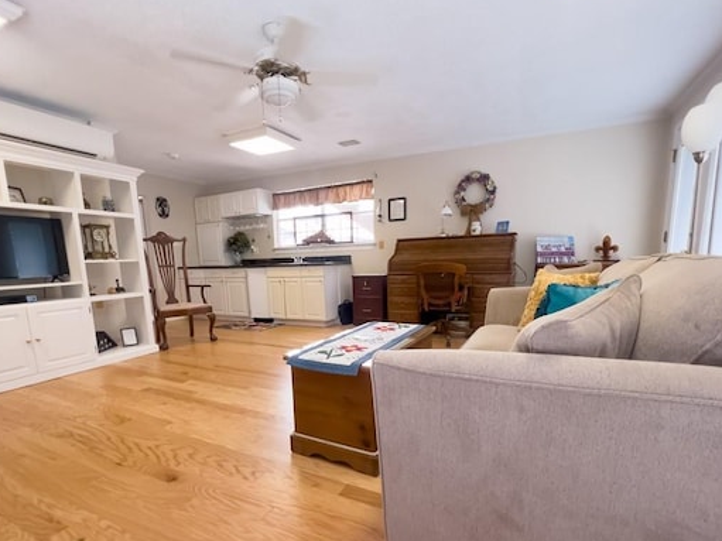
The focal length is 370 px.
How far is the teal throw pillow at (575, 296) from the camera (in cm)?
166.9
